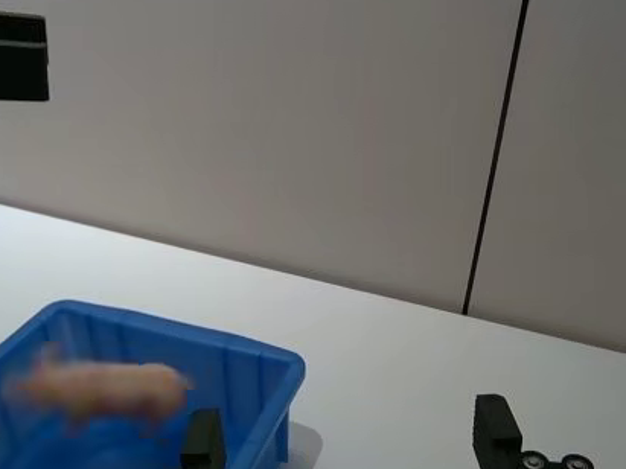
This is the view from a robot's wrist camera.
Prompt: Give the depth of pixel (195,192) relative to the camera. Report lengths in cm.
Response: around 57.2 cm

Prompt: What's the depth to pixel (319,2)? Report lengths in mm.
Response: around 457 mm

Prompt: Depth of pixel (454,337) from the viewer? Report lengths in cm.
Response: around 48.6 cm

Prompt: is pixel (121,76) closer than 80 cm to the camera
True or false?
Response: true

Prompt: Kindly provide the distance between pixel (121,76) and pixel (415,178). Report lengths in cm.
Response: around 27.8 cm

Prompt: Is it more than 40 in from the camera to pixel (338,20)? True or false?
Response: false

